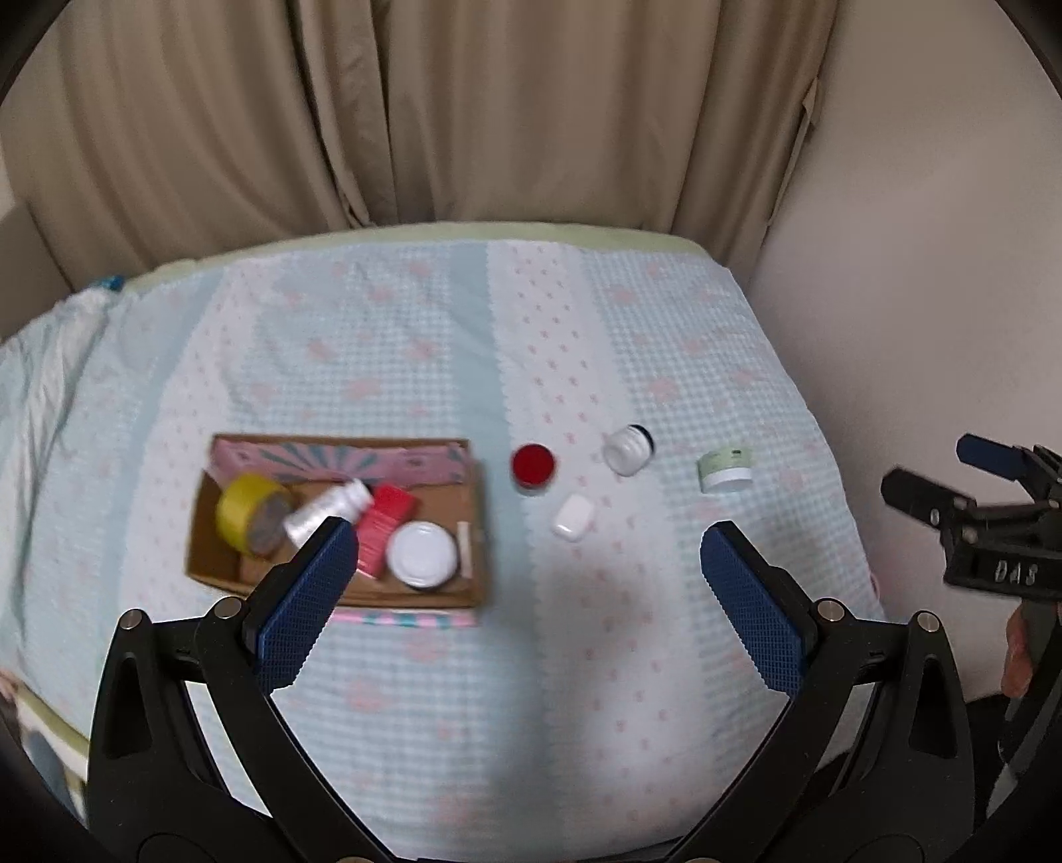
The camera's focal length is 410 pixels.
### Bucketing x into two bins where bin 0 is the right half, which does the part of the small cardboard box near (216, 564) fall in, column 0 or column 1? Return JSON.
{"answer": "column 1"}

### If the robot clears objects from right to left in the image, which does it pick first, the white-lidded jar near (628, 451) or the gold tape roll near (252, 508)? Return JSON.
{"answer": "the white-lidded jar"}

### Is it true that the part of the small cardboard box near (216, 564) is anywhere but the right half of the image? Return JSON.
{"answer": "yes"}

### Suppose a coordinate system puts the white-lidded jar near (628, 451) at a lower x than the gold tape roll near (252, 508). Toward which image side, right or left, does x increase? Return JSON.
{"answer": "left"}

